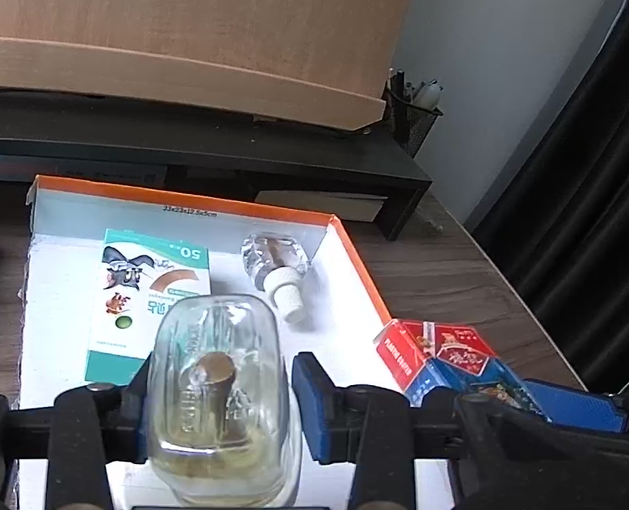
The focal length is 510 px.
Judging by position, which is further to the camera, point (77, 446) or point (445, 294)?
point (445, 294)

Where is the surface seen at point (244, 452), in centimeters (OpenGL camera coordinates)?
(-1.5, -4.6, -11.1)

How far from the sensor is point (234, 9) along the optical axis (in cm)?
37.1

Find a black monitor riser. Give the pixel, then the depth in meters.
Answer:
[124, 136], 0.327 meters

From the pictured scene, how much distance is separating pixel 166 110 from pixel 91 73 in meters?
0.068

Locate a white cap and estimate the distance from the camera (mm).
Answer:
(277, 261), 376 mm

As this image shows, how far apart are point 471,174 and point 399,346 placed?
764mm

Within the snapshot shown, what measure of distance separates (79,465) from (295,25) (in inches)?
16.03

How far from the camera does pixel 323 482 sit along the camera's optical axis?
279 millimetres

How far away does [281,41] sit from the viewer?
40.7 cm

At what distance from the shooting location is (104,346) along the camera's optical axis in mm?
248

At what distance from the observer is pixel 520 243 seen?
3.037ft

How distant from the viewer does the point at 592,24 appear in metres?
0.763

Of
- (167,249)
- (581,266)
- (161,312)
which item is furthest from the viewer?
(581,266)

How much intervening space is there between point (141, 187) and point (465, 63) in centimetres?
55.6

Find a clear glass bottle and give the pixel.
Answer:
(214, 397)

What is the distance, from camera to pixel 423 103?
0.603 metres

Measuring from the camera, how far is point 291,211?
1.291 feet

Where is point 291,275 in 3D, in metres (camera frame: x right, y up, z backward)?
(-0.016, -0.015, -0.363)

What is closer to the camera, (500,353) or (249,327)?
(249,327)
